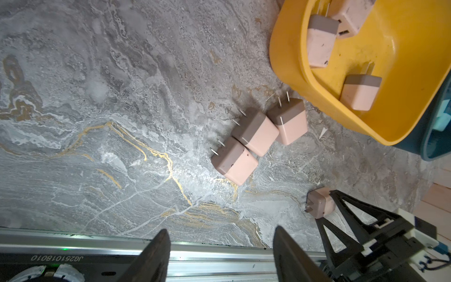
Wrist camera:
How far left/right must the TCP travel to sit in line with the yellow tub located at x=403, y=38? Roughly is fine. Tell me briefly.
0.27 m right or so.
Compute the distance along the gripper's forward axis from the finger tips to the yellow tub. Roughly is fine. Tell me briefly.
Estimated 0.21 m.
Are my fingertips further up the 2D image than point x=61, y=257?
Yes.
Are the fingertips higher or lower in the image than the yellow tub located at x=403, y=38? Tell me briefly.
In the image, the fingertips appear lower than the yellow tub located at x=403, y=38.
